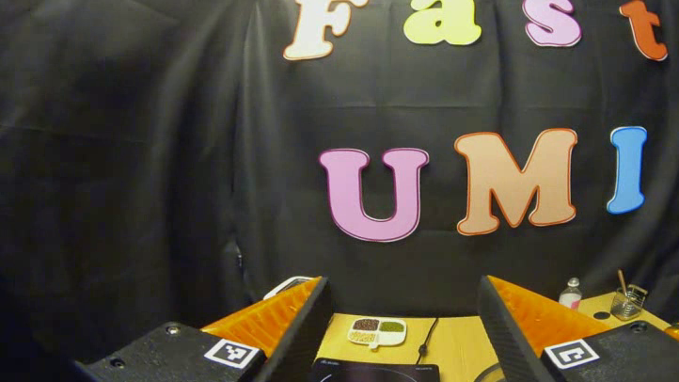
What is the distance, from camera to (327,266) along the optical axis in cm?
92.5

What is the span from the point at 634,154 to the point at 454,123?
55.2 centimetres

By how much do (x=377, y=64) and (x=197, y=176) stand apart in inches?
25.51

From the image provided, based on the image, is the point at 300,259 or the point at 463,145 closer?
the point at 463,145

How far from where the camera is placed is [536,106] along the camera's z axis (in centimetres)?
62.9

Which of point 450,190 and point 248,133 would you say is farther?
point 248,133

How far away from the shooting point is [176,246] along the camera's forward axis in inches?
29.76

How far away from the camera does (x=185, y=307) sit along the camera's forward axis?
0.747 metres

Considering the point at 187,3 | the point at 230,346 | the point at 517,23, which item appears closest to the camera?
the point at 230,346

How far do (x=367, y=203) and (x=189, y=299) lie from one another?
2.096 feet

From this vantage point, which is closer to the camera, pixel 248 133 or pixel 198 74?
pixel 198 74

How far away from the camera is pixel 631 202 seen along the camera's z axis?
0.553m

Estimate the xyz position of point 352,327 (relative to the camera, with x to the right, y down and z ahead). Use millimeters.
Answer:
(13, 446, 783)

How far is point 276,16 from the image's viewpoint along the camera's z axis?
89.2cm

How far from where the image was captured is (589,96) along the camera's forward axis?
22.03 inches

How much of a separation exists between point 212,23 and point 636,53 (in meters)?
1.372

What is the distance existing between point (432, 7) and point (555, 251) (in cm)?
88.9

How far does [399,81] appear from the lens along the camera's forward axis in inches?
29.72

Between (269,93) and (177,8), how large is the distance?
1.498 feet

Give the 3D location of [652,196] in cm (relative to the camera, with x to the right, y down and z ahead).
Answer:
(88.0, 7.4, 51.7)

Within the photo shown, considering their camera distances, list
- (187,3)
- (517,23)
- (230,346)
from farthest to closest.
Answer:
(187,3), (517,23), (230,346)

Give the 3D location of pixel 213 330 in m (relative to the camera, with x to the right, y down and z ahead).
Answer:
(-0.053, 0.064, 0.100)

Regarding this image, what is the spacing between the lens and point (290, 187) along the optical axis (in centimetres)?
93.2
